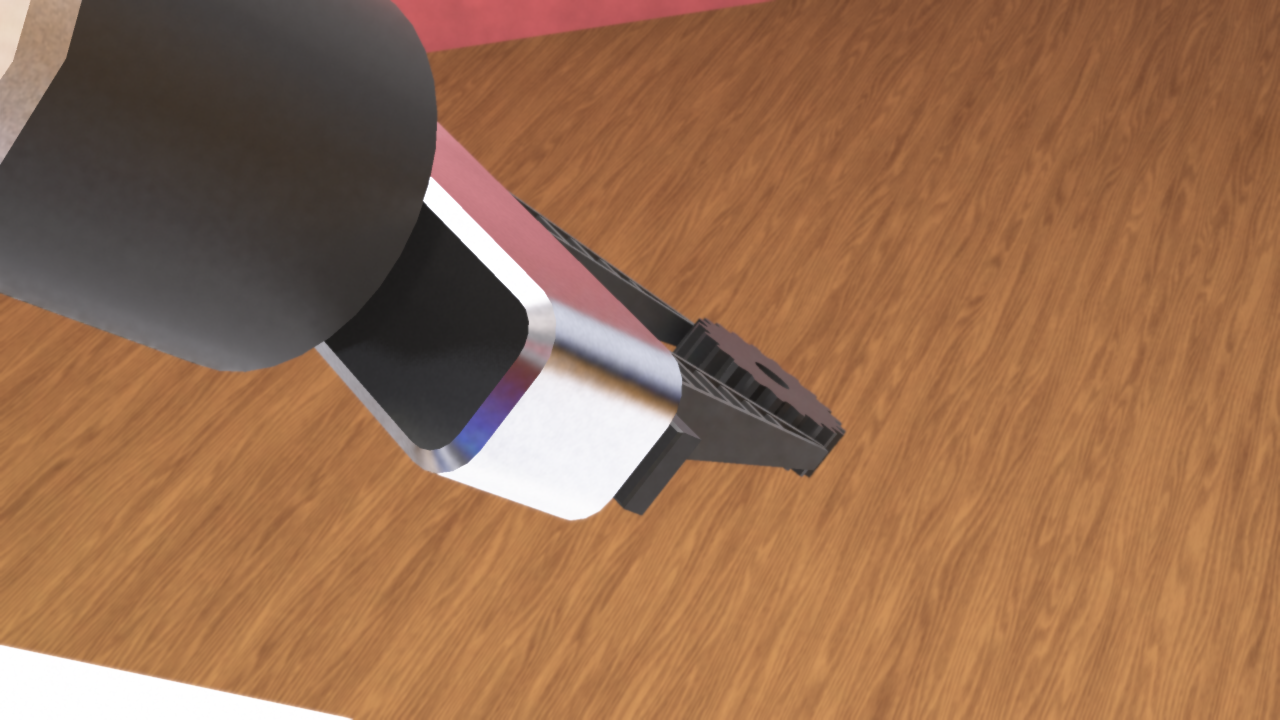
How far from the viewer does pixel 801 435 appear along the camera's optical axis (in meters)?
0.456

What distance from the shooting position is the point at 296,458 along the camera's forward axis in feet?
8.327

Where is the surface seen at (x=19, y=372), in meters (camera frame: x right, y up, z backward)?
(-0.684, -0.014, -2.705)

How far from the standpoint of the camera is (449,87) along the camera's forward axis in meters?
3.429

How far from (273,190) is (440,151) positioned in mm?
57

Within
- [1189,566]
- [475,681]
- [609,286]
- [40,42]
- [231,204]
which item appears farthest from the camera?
[1189,566]

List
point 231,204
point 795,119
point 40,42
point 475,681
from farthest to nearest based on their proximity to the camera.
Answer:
point 795,119
point 475,681
point 231,204
point 40,42

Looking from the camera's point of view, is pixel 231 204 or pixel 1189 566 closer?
pixel 231 204

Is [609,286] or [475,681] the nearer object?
[609,286]

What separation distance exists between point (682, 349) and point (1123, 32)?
3.243 metres

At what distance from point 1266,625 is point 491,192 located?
1.996 m

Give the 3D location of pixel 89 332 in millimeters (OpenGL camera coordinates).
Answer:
(-625, 31, -2788)

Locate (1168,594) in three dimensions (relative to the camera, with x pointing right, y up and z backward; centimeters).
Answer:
(49.7, -22.0, -230.7)

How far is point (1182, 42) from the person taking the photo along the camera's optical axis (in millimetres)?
3563

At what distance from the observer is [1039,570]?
234.4 centimetres

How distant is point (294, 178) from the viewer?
12.83 inches

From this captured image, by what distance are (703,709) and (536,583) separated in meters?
0.253

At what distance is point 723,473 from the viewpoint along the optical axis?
2506mm

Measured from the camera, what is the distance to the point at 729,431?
42.0 cm

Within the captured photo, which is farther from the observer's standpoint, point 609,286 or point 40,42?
point 609,286

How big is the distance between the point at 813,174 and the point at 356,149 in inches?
112.07

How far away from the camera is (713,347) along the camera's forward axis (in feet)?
1.525

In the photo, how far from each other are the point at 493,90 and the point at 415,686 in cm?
140.1
